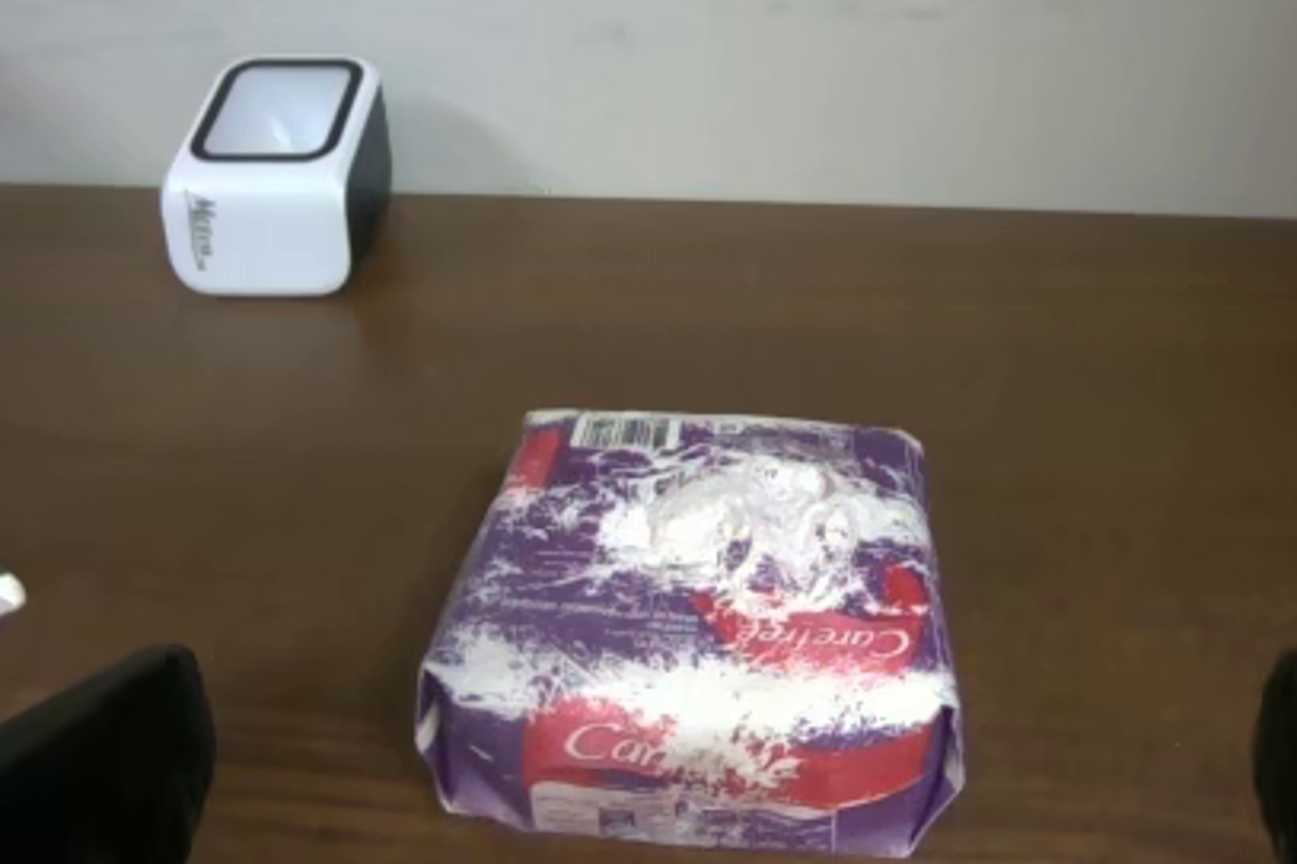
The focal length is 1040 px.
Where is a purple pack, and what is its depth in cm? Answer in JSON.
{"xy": [686, 680], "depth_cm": 24.1}
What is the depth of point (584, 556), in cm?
27.1
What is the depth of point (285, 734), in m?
0.29
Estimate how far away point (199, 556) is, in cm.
35.6
